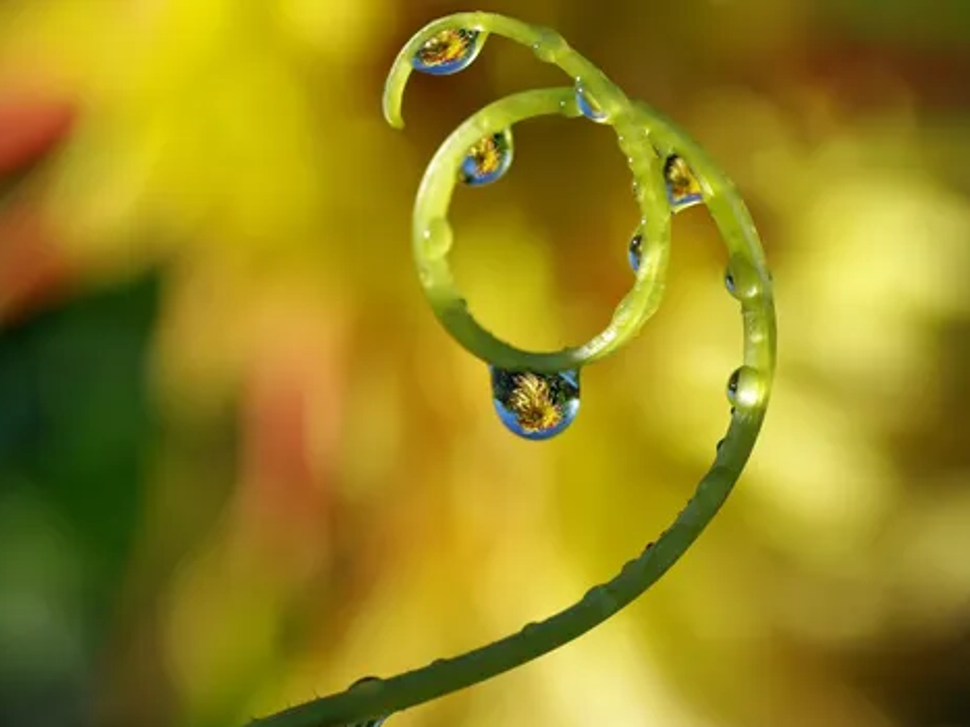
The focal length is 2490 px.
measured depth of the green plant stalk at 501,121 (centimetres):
8.3
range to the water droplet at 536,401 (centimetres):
9.1
